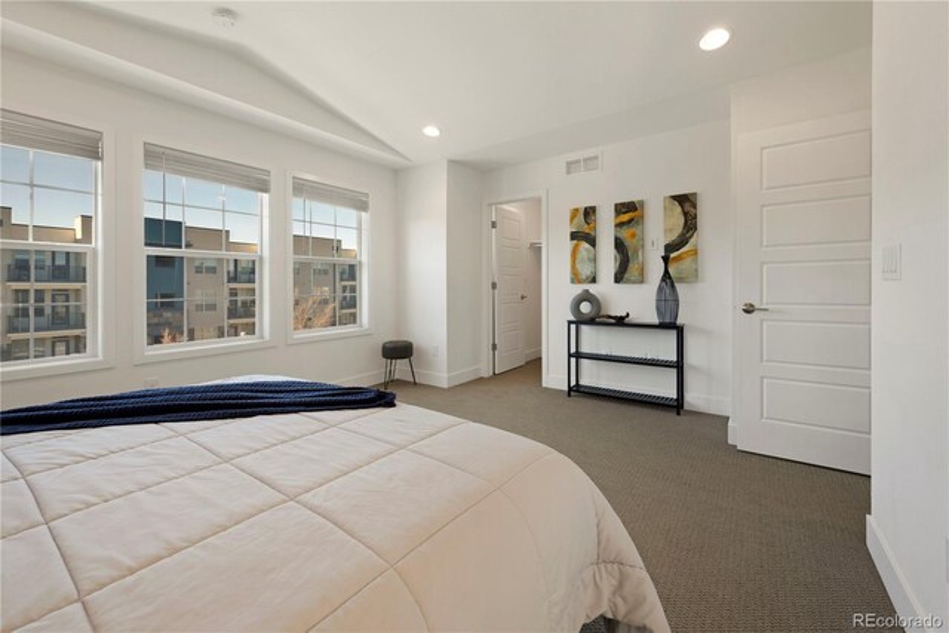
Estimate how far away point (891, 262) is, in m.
1.46
